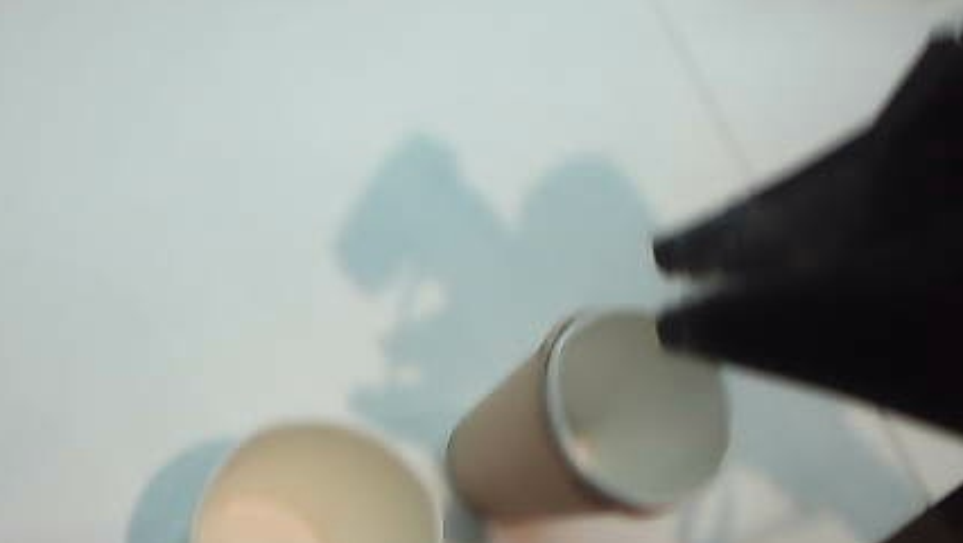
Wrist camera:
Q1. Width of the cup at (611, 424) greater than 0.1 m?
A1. no

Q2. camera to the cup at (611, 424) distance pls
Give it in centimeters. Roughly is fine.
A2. Close to 39 cm.

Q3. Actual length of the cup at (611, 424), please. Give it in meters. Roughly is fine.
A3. It's about 0.10 m long.

